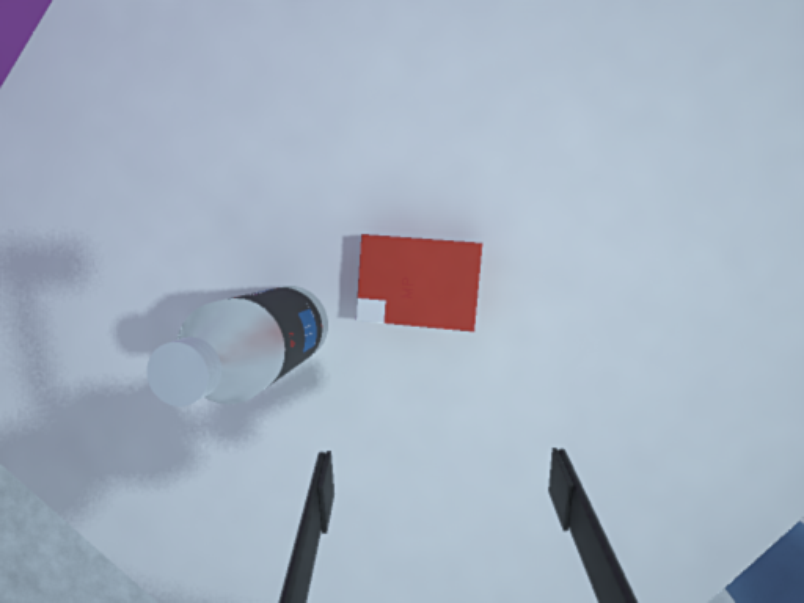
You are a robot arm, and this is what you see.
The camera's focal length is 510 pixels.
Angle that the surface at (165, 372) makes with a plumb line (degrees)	90
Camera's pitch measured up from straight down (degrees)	10
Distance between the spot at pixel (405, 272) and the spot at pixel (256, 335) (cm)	11
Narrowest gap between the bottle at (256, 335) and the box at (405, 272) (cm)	3
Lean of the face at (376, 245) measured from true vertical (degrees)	90
